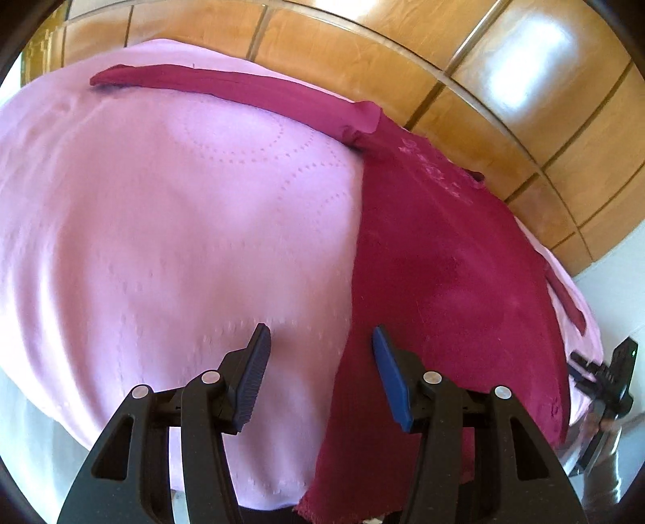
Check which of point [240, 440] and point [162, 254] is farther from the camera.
point [162, 254]
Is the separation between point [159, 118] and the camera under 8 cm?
no
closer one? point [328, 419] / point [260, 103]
point [328, 419]
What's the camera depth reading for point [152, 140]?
around 12.7 cm
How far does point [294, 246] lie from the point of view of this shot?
around 13.1 cm
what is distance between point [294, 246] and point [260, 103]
around 16.7 cm
